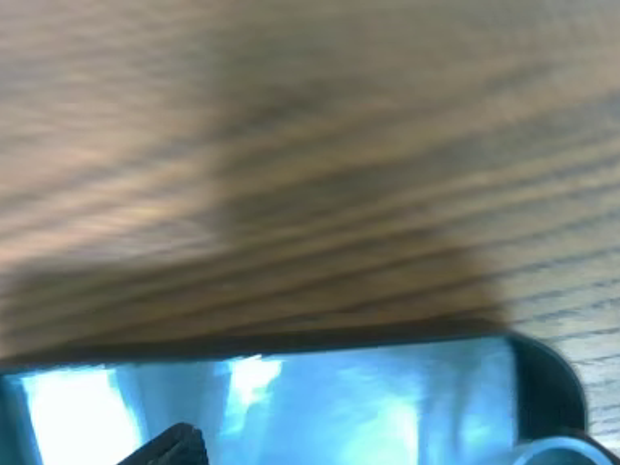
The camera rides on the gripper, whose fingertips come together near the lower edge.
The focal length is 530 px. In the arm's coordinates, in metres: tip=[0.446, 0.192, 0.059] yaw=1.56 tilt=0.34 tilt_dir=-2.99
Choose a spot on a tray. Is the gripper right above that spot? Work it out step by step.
Tray: pixel (265, 436)
Spot straight below the gripper: (392, 352)
Gap right in the picture ≈ -0.043 m
Gap up in the picture ≈ -0.032 m
Picture right, in the arm's axes = (cos(yaw), sin(yaw)) = (cos(1.56), sin(1.56)) = (0.011, 1.000)
Picture up, in the arm's axes = (-sin(yaw), cos(yaw)) = (-1.000, 0.011)
Move = gap right × picture right + gap up × picture up = -0.043 × (0.011, 1.000) + (-0.032) × (-1.000, 0.011) = (0.032, -0.043) m
Target = tip + move = (0.446, 0.192) + (0.032, -0.043) = (0.478, 0.149) m
Distance to move = √(0.032² + (-0.043)²) = 0.054 m
Lined up (within 0.02 m)? 0.054 ≥ 0.02, so no
